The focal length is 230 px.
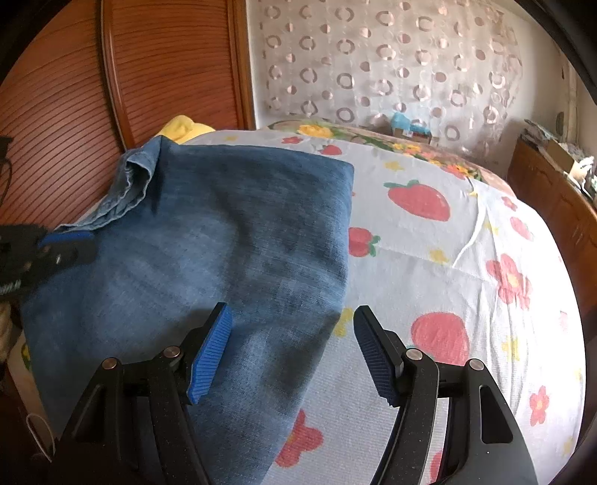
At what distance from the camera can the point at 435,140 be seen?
4.730 ft

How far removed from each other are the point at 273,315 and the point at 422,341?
9.5 cm

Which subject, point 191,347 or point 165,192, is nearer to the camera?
point 191,347

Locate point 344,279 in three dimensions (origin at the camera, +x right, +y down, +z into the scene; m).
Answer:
(0.030, 0.018, 0.126)

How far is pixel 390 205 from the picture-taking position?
0.695 ft

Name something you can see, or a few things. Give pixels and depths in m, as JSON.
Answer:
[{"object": "bed", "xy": [448, 261], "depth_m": 0.160}]

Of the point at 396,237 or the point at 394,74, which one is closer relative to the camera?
the point at 396,237

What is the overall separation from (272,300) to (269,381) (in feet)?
0.13

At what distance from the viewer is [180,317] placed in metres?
0.11

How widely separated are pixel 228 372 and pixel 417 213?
0.688ft

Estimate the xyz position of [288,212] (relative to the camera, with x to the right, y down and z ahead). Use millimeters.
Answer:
(-2, -21, 137)

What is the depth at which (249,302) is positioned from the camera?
115mm

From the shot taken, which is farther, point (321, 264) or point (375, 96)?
point (375, 96)

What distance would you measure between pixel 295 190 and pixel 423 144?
1280 mm

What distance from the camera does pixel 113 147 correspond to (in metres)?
0.56

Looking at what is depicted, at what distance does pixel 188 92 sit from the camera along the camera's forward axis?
0.73 metres

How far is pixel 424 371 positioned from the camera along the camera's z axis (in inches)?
2.39

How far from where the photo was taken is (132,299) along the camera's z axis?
11.0 cm
